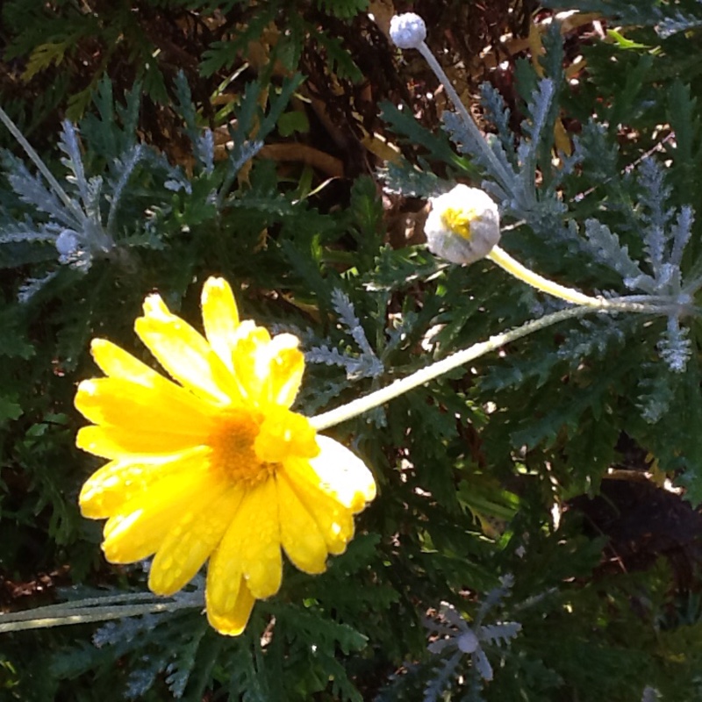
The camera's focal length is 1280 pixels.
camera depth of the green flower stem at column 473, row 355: 19 cm.
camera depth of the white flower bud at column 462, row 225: 19 cm.
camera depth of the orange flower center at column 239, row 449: 21 cm.
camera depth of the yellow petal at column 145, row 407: 20 cm.
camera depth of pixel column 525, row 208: 25 cm.
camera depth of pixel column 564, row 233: 24 cm.
